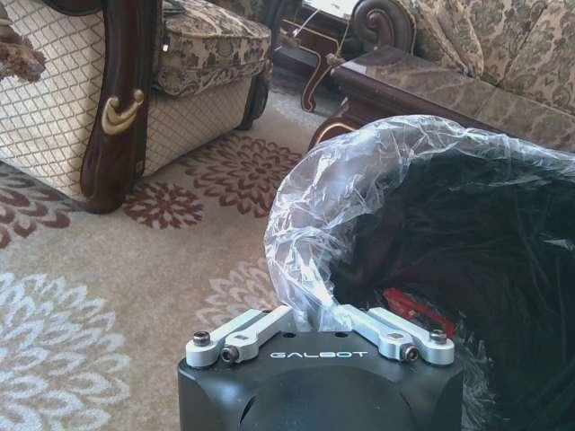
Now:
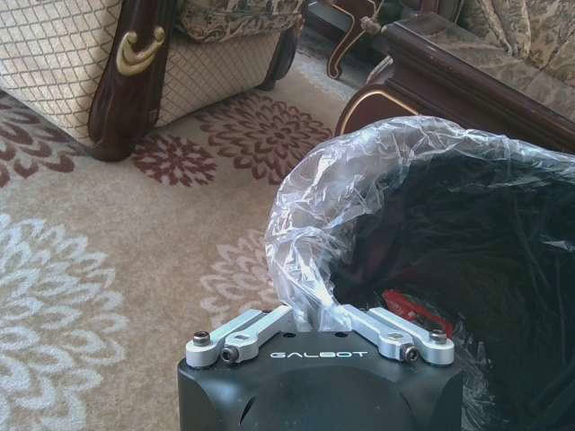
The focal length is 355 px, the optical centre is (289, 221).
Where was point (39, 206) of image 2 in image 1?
[40, 261]
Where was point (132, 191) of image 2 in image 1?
[126, 238]
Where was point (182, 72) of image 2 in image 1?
[163, 124]
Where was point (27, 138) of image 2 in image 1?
[24, 201]
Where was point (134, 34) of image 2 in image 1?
[116, 99]
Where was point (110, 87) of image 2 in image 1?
[97, 147]
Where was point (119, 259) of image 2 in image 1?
[117, 302]
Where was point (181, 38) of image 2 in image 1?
[159, 95]
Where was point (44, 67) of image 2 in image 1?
[37, 136]
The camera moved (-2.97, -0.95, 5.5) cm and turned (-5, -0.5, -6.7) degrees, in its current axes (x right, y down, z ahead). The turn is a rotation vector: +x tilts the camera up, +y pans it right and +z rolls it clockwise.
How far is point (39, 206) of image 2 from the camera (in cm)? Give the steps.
In image 1: (40, 261)
Lens distortion: small
Without the rotation = (40, 261) rotated by (5, 0.5, 6.7) degrees = (44, 201)
Parallax in x = 44 - 39 = 5 px, too small to triangulate
Depth by eye ≈ 65.9 cm
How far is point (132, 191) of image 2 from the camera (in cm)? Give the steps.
In image 1: (126, 238)
Lens distortion: small
Without the rotation = (126, 238) rotated by (5, 0.5, 6.7) degrees = (130, 188)
Parallax in y = 188 - 191 = -3 px, too small to triangulate
Depth by eye ≈ 77.7 cm
